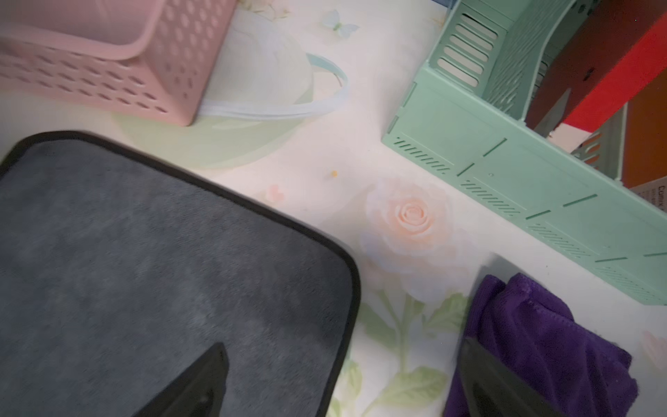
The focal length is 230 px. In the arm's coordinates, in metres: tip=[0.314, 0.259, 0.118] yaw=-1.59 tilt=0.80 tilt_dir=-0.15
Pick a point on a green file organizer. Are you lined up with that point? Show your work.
Green file organizer: pixel (457, 129)
Going straight down, the gripper lands at: (319, 322)
Error right in the image ≈ 0.105 m
Error up in the image ≈ 0.144 m
Image right, in the arm's axes = (cos(yaw), sin(yaw)) = (cos(-1.59), sin(-1.59)) = (-0.019, -1.000)
Image up, in the arm's axes = (-sin(yaw), cos(yaw)) = (1.000, -0.019)
Move = error right × image right + error up × image up = 0.105 × (-0.019, -1.000) + 0.144 × (1.000, -0.019) = (0.142, -0.108) m
New position = tip + move = (0.314, 0.259) + (0.142, -0.108) = (0.456, 0.151) m
Length of the move = √(0.142² + (-0.108)²) = 0.178 m
Lined up (within 0.02 m)? 0.178 ≥ 0.02, so no
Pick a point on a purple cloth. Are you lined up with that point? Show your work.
Purple cloth: pixel (573, 367)
Going straight down, the gripper lands at: (319, 322)
Error right in the image ≈ 0.223 m
Error up in the image ≈ -0.033 m
Image right, in the arm's axes = (cos(yaw), sin(yaw)) = (cos(-1.59), sin(-1.59)) = (-0.019, -1.000)
Image up, in the arm's axes = (-sin(yaw), cos(yaw)) = (1.000, -0.019)
Move = error right × image right + error up × image up = 0.223 × (-0.019, -1.000) + (-0.033) × (1.000, -0.019) = (-0.037, -0.222) m
New position = tip + move = (0.314, 0.259) + (-0.037, -0.222) = (0.277, 0.037) m
Length of the move = √((-0.037)² + (-0.222)²) = 0.225 m
Lined up (within 0.02 m)? 0.225 ≥ 0.02, so no
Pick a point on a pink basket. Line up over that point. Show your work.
Pink basket: pixel (116, 55)
Going straight down, the gripper lands at: (319, 322)
Error right in the image ≈ -0.138 m
Error up in the image ≈ 0.151 m
Image right, in the arm's axes = (cos(yaw), sin(yaw)) = (cos(-1.59), sin(-1.59)) = (-0.019, -1.000)
Image up, in the arm's axes = (-sin(yaw), cos(yaw)) = (1.000, -0.019)
Move = error right × image right + error up × image up = -0.138 × (-0.019, -1.000) + 0.151 × (1.000, -0.019) = (0.154, 0.135) m
New position = tip + move = (0.314, 0.259) + (0.154, 0.135) = (0.468, 0.394) m
Length of the move = √(0.154² + 0.135²) = 0.205 m
Already lined up (within 0.02 m)? 0.205 ≥ 0.02, so no
